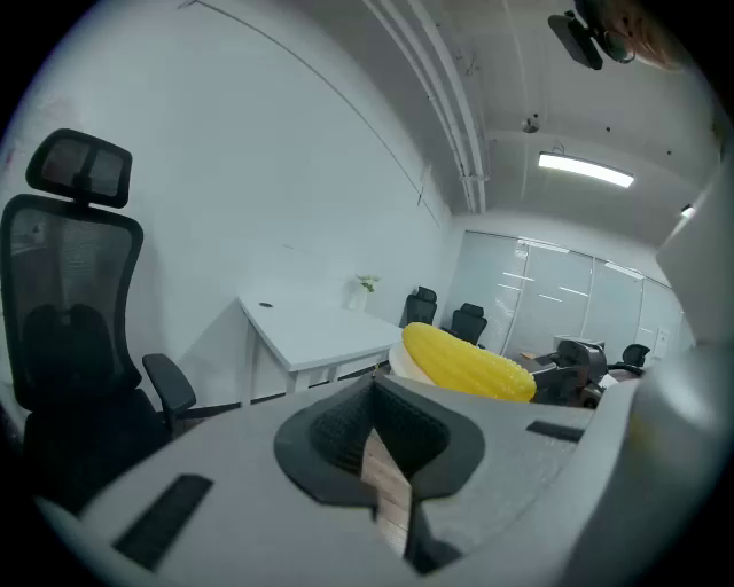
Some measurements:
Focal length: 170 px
**Question:** camera-to-point at column 349, row 260 minus camera-to-white wall at column 254, row 173? Give it in m.
**Answer:** 0.68

**Question:** camera-to-point at column 374, row 243 minus camera-to-white bench at column 322, row 334? Give it in m.
**Answer:** 0.86

**Question:** camera-to-point at column 392, row 294 minus camera-to-point at column 284, row 161? Give it in m.
**Answer:** 1.24

**Question:** camera-to-point at column 319, row 377 minus camera-to-point at column 217, row 239? Give it in m.
**Answer:** 0.77

**Question:** Please report the distance between the lens and the point at column 481, row 330. Give it in m.
**Answer:** 2.44

